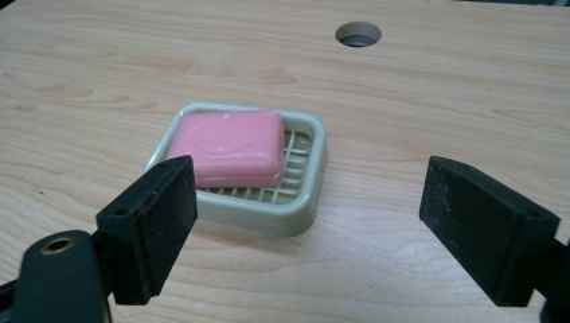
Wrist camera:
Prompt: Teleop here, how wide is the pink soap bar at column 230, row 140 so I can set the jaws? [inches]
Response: 2.1 inches.

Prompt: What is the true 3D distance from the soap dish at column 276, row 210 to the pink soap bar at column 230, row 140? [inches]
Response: 2.2 inches.

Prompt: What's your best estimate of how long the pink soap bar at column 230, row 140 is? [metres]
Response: 0.077 metres.

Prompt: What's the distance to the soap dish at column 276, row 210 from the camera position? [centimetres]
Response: 17.7 centimetres.

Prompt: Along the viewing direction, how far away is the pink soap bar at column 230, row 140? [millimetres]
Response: 195 millimetres.

